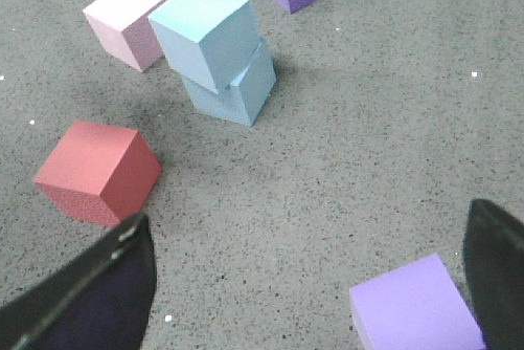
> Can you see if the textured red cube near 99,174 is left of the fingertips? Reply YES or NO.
YES
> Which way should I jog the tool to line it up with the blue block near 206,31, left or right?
left
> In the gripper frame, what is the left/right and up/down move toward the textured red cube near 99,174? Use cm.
left: 16.0 cm; down: 11.7 cm
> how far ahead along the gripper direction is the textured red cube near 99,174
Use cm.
25.0 cm
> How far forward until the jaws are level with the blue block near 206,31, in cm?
28.7 cm
